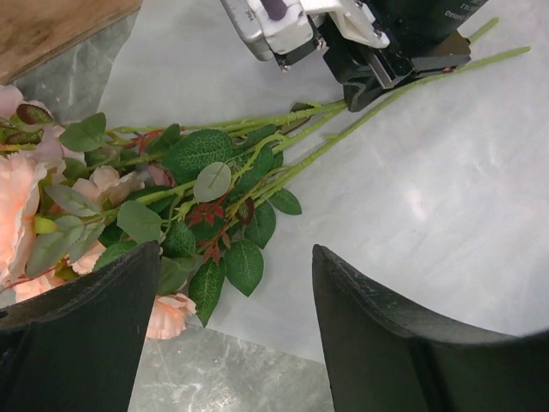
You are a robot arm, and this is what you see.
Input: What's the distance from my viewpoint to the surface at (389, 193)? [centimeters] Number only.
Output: 34.5
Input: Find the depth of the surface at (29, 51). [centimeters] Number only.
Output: 28.3
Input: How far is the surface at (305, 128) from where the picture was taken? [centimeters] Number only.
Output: 33.2
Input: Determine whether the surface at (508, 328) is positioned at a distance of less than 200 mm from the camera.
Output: No.
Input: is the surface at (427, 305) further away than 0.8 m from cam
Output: No.
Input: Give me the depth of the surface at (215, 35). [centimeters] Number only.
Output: 32.5
